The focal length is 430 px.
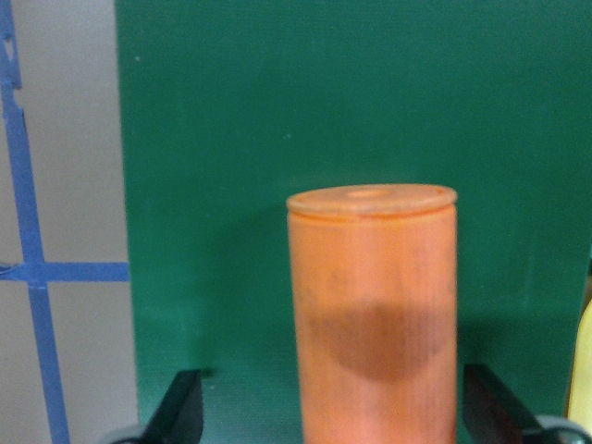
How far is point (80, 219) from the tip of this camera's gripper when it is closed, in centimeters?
14.1

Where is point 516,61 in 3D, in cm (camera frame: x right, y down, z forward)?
(6.4, -4.7, 12.6)

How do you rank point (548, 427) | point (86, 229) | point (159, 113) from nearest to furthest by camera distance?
point (548, 427), point (159, 113), point (86, 229)

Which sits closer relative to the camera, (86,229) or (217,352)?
(217,352)

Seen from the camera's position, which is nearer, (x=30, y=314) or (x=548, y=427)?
(x=548, y=427)

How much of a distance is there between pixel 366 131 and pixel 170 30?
6.5cm

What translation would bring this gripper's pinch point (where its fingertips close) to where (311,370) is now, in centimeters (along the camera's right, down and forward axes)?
(-0.8, -1.2, -2.8)

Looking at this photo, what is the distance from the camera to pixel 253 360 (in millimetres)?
146

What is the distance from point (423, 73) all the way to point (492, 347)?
3.63 inches

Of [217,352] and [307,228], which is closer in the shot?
[307,228]

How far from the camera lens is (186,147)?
132 millimetres

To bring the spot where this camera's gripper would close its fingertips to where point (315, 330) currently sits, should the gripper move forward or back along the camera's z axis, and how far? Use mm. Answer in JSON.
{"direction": "back", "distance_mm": 32}

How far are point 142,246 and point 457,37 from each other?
115mm

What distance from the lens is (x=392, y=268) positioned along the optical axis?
0.118 m

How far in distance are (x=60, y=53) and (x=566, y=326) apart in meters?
0.233

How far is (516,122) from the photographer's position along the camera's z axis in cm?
12.9

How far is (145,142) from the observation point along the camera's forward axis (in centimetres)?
13.1

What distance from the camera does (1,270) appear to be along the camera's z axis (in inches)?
8.50

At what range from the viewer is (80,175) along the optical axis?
20.6cm

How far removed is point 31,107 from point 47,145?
0.060ft

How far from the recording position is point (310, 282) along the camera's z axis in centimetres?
12.6

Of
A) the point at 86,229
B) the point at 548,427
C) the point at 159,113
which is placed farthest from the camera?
the point at 86,229

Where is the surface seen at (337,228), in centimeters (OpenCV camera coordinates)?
(1.1, 0.2, 11.8)

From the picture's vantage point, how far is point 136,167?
0.133 m

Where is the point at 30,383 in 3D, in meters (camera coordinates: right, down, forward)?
(-0.143, 0.086, 0.229)

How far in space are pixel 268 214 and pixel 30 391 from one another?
18.9 cm

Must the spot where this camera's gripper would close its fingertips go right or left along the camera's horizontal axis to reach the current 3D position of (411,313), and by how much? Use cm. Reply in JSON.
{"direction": "right", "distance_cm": 2.0}
